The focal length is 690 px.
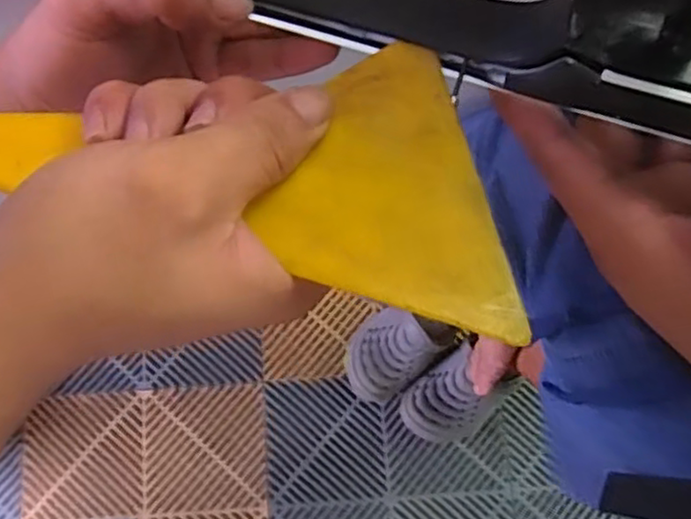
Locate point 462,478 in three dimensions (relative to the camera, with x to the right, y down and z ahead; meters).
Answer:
(0.190, 0.357, 1.156)

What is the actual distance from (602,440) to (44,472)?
0.893 metres

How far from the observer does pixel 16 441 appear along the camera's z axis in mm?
1104

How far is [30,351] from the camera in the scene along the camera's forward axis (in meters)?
0.176

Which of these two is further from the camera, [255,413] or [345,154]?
[255,413]

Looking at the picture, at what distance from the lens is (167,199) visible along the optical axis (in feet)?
0.549

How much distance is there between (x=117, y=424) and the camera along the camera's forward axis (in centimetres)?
112.4

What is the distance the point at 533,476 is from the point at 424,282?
106.7 cm

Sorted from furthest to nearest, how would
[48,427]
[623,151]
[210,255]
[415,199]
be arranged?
1. [48,427]
2. [623,151]
3. [415,199]
4. [210,255]

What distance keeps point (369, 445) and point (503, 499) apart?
23.2 centimetres

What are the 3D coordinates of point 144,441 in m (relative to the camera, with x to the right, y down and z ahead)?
(-0.328, 0.297, 1.127)

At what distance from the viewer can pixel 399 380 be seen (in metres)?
1.125

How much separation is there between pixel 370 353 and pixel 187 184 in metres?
0.975

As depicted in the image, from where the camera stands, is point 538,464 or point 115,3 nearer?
point 115,3

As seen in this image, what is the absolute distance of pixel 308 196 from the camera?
0.206 m

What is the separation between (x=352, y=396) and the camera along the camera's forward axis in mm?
1164

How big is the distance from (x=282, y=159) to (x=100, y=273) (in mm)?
61

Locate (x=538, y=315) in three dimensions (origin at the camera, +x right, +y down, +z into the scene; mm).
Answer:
(131, 37, 476)

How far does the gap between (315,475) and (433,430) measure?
0.673 ft

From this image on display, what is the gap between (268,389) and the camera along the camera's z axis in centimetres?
115.8

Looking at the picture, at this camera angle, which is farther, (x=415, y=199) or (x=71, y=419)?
(x=71, y=419)

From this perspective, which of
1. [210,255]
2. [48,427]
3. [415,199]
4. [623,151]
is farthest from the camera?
[48,427]

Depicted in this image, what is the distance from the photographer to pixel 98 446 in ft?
3.660
